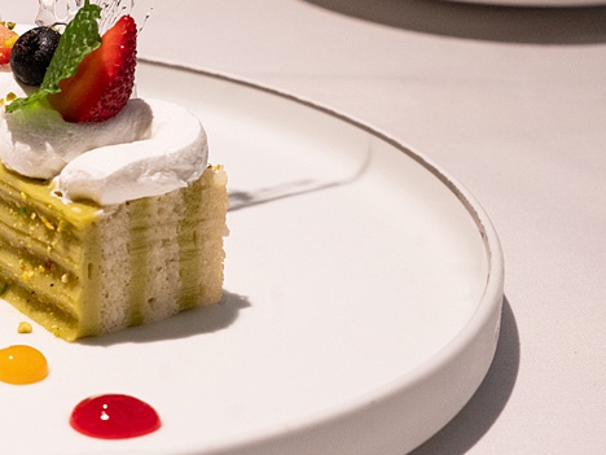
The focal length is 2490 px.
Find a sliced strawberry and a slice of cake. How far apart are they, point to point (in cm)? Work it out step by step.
Sliced strawberry: pixel (101, 77), depth ≈ 59.2 cm
Slice of cake: pixel (38, 176), depth ≈ 60.0 cm
Difference across the image ≈ 2.8 cm
Depth difference = 60.0 - 59.2 = 0.8 cm
Total distance = sqrt(difference across the image^2 + depth difference^2) = sqrt(2.8^2 + 0.8^2) = 2.9 cm
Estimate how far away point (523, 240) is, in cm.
65.1
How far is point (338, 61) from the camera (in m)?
0.77
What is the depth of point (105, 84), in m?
0.59
